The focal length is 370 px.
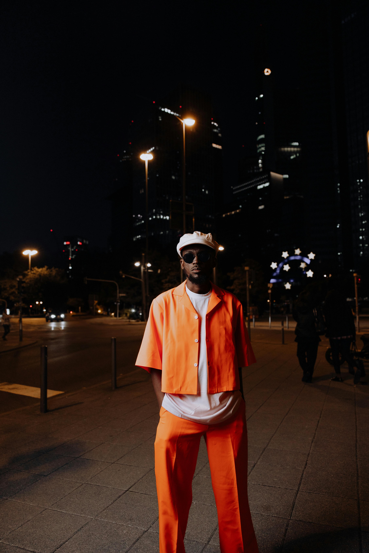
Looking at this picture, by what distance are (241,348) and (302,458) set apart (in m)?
2.30

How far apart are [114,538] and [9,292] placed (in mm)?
51773

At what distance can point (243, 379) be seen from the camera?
26.8 ft

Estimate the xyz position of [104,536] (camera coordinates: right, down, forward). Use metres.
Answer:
(-0.55, 1.77, 2.53)

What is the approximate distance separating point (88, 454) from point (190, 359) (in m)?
2.68

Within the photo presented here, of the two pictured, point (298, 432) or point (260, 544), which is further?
point (298, 432)

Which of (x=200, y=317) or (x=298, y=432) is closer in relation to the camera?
(x=200, y=317)

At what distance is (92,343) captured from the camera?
1822cm

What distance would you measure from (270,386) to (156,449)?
5.64 metres

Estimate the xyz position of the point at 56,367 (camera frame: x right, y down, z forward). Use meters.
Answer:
(-3.81, 2.71, 11.05)

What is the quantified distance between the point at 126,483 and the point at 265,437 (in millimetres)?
1852

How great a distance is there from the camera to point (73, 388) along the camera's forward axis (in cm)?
802

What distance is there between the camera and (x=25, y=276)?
50.3 meters

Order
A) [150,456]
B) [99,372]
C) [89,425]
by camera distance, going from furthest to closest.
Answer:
[99,372]
[89,425]
[150,456]

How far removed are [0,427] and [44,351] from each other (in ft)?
4.18

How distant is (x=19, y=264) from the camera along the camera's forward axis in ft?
227

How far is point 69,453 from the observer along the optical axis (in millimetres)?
4035

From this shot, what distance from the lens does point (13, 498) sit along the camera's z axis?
10.1 ft

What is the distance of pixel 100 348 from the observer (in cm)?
1591

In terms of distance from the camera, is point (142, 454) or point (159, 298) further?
point (142, 454)

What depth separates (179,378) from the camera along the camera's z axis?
2.01 meters

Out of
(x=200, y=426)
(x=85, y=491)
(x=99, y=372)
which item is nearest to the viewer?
(x=200, y=426)

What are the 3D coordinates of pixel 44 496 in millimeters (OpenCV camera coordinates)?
(-1169, 1839, 3098)
